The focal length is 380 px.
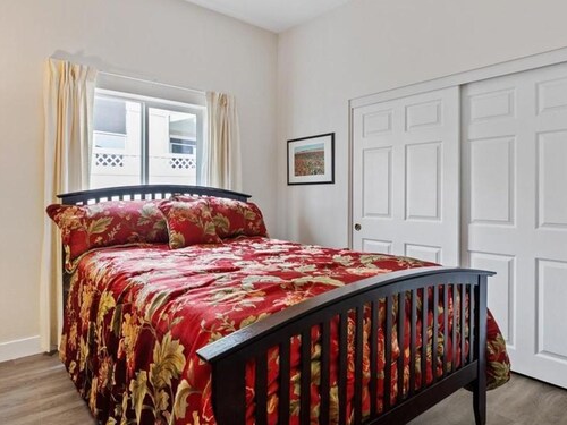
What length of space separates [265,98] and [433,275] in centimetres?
299

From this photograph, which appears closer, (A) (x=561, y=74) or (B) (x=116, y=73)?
(A) (x=561, y=74)

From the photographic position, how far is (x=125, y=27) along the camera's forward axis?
2.95 meters

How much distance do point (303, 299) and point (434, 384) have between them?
2.50 feet

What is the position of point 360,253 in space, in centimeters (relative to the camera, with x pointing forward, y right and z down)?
(225, 44, 23)

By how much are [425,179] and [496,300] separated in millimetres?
966

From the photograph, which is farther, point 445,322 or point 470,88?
point 470,88

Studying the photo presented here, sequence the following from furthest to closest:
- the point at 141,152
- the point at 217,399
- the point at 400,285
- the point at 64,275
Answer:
the point at 141,152 > the point at 64,275 > the point at 400,285 > the point at 217,399

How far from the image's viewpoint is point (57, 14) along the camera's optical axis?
2.60 metres

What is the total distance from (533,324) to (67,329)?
2976 mm

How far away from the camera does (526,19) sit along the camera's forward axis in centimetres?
247

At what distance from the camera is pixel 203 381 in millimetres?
1013

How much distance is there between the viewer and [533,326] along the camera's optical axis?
2548 millimetres

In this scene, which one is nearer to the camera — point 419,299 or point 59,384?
point 419,299

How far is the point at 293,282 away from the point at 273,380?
0.45 metres

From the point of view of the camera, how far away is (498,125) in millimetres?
2644

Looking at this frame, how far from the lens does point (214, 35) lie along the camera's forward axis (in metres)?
3.56

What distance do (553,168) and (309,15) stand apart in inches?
98.7

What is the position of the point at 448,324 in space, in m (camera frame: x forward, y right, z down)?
(1.74, 0.71, 0.49)

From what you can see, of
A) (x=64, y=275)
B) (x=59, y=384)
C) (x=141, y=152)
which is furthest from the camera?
(x=141, y=152)

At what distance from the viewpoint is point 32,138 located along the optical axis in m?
2.54

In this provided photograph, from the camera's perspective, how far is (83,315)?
79.4 inches

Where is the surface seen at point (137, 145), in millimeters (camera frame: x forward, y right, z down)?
(3182, -1276, -585)
